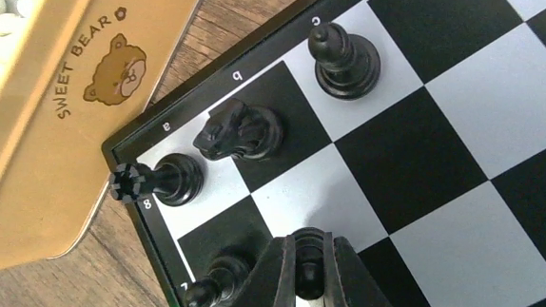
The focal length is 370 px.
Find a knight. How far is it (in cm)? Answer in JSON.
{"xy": [239, 133], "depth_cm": 10.0}
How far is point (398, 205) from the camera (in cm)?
10.6
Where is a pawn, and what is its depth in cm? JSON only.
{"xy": [217, 281], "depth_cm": 10.6}
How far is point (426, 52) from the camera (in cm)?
10.8
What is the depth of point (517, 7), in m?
0.10
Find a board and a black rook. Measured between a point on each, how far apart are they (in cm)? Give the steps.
Board: pixel (495, 78), depth ≈ 10.2 cm
Black rook: pixel (160, 178), depth ≈ 11.0 cm
Difference in the image plane ≈ 10.0 cm
Depth difference = 11.0 - 10.2 = 0.8 cm
Straight-line distance = sqrt(difference in the image plane^2 + depth difference^2) = sqrt(10.0^2 + 0.8^2) = 10.0 cm
